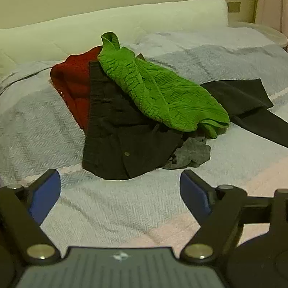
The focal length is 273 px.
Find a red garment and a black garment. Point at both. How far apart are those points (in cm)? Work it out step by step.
Red garment: at (73, 81), depth ≈ 84.6 cm
Black garment: at (122, 139), depth ≈ 73.6 cm
Difference in the image plane ≈ 23.1 cm
Depth difference = 84.6 - 73.6 = 11.0 cm
Straight-line distance = sqrt(difference in the image plane^2 + depth difference^2) = sqrt(23.1^2 + 11.0^2) = 25.6 cm
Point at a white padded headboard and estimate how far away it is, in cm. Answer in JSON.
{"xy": [107, 23], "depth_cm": 124.0}
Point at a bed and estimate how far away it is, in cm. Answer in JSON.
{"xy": [125, 204], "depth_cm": 64.8}
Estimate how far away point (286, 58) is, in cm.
125.5
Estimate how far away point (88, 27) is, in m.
1.191
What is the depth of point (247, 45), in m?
1.242
